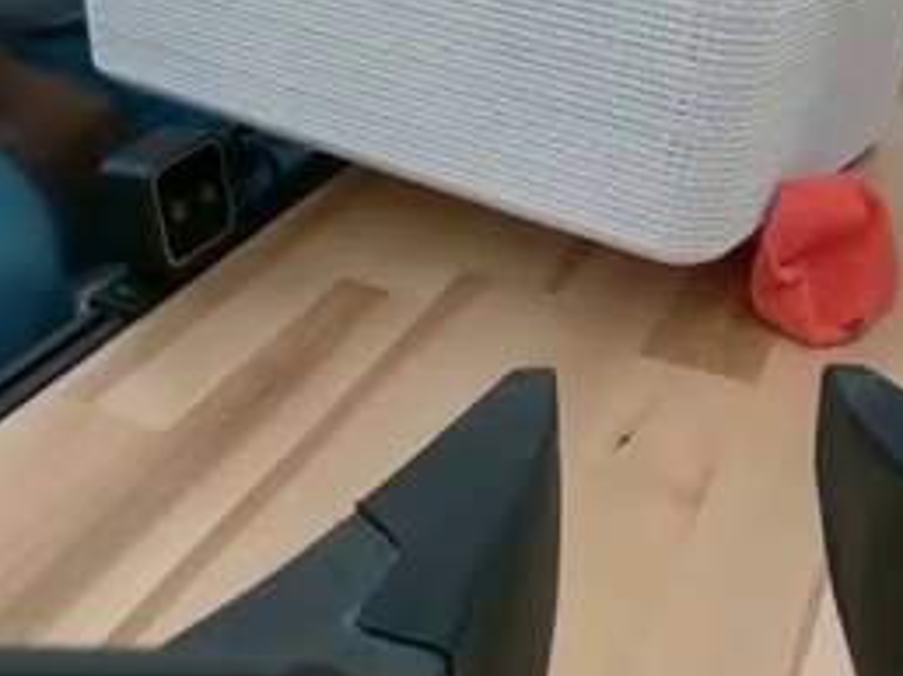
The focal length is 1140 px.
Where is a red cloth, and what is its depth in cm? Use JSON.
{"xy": [824, 274], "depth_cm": 44.9}
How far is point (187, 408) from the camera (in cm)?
39.5
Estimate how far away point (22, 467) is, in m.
0.364
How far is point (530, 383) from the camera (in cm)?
9.9
